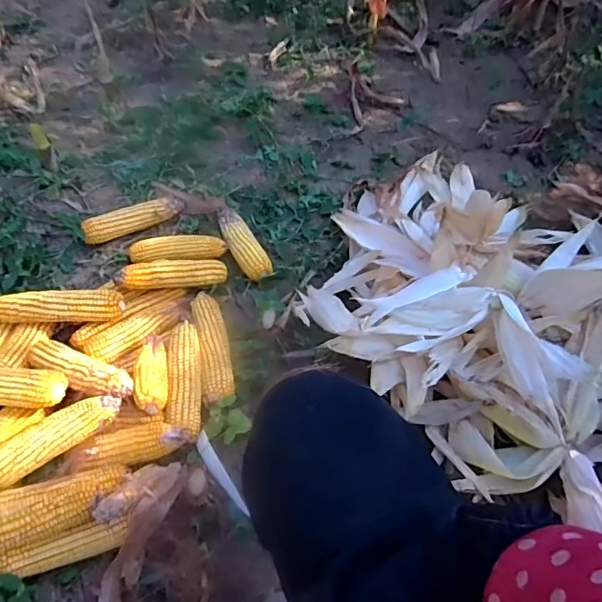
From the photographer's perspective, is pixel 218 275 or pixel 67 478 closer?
pixel 67 478

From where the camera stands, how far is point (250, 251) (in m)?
0.960

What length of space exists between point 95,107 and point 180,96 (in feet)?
0.716

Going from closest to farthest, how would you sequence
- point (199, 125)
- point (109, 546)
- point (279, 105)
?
1. point (109, 546)
2. point (199, 125)
3. point (279, 105)

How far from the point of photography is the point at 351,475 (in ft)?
1.258

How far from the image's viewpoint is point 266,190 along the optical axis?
1.125m

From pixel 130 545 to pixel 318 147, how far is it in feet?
3.129

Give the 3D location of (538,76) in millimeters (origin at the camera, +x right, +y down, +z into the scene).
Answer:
(683, -645, 1434)

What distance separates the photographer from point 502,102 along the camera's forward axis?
4.676 feet

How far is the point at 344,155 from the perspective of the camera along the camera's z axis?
124.4 centimetres

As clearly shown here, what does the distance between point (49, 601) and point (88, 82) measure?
127.3cm

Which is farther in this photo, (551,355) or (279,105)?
(279,105)

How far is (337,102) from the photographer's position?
1.369 meters

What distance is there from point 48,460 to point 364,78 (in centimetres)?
122.4

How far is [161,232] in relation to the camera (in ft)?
3.399

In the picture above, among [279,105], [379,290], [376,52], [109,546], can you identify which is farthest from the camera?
[376,52]

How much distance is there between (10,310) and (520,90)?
1412 millimetres

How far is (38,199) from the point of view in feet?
3.463

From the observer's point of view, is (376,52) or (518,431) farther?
(376,52)

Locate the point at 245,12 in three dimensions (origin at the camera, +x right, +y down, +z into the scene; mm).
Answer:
(-187, -980, 1694)

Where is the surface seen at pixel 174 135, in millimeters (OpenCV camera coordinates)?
(-308, -403, 1211)

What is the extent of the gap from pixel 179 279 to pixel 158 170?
1.213ft

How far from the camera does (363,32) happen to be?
157.2 cm
